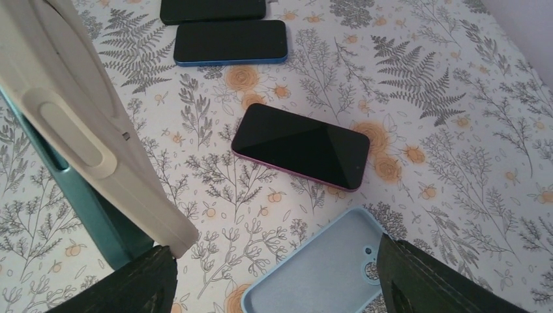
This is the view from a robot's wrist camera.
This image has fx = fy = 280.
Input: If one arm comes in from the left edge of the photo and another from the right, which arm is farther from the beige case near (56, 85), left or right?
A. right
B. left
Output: A
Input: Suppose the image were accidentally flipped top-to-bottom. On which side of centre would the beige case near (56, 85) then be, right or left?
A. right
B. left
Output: B
